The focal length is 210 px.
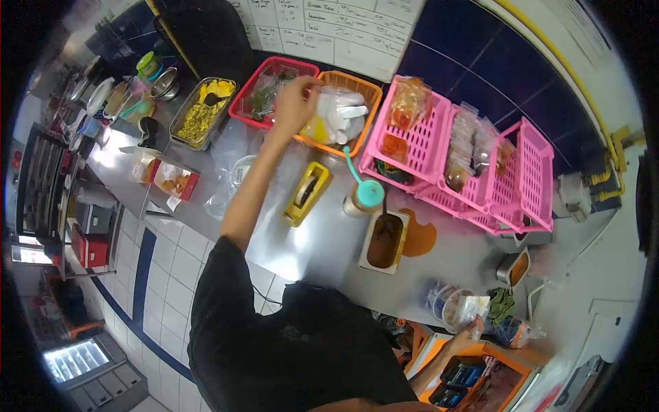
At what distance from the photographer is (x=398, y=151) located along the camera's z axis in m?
0.541

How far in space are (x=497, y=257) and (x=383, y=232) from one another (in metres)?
0.639

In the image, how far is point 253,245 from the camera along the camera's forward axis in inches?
26.05

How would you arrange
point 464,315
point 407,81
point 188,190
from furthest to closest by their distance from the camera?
point 188,190, point 407,81, point 464,315

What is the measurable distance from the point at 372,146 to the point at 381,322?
1.101 metres

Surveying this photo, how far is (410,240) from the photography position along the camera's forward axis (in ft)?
2.177

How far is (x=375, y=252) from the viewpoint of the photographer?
2.086 ft

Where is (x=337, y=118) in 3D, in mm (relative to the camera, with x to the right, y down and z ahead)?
(21, -263, 607)

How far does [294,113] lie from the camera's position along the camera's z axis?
1.124 ft

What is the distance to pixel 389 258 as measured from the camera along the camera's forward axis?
61.2 centimetres

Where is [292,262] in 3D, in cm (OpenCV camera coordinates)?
(-12.4, 18.7, 65.6)

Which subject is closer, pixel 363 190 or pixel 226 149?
pixel 363 190

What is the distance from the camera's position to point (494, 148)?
52.2 centimetres

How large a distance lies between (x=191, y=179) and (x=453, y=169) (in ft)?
2.732

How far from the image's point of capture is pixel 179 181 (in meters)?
0.622

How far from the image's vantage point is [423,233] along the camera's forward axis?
2.140 ft

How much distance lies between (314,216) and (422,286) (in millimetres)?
451

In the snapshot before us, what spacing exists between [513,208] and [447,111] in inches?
16.79

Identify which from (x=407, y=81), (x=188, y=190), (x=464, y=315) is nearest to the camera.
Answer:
(x=464, y=315)

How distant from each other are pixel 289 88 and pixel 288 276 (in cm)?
54.8

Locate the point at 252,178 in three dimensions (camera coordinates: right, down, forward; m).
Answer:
(-0.136, -0.045, 0.347)

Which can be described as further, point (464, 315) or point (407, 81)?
point (407, 81)

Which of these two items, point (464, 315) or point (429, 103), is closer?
point (464, 315)
